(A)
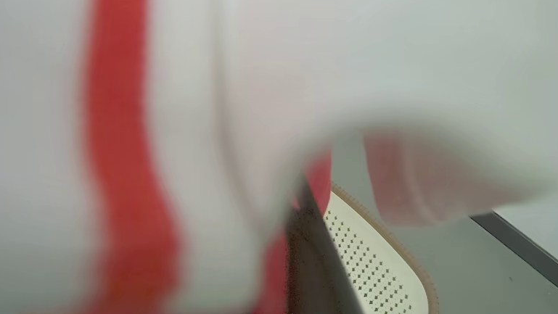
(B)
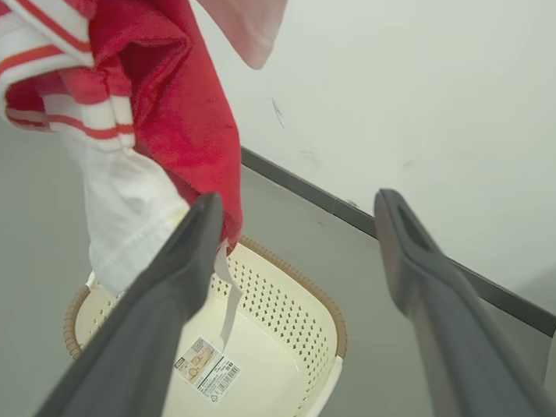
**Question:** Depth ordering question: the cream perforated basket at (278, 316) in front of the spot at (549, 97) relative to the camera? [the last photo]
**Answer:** No.

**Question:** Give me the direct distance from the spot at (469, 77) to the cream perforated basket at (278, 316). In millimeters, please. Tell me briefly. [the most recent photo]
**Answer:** I get 398 mm.

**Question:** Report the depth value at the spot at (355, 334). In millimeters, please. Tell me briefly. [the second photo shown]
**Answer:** Around 598 mm.

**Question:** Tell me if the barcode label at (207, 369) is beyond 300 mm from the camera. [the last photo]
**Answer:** Yes.

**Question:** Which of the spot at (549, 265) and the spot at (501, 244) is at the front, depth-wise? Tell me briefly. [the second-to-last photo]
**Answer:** The spot at (549, 265), I think.

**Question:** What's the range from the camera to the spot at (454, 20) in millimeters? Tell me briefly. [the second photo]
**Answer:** I'd estimate 435 mm.

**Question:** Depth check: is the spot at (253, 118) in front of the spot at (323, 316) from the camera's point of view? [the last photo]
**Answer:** No.

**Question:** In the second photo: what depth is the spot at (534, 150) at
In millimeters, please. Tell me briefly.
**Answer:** 465 mm or so.

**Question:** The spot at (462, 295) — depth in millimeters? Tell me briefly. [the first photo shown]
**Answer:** The camera is 592 mm from the spot at (462, 295).

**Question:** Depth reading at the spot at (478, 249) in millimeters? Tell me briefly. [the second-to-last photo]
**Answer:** Around 655 mm.

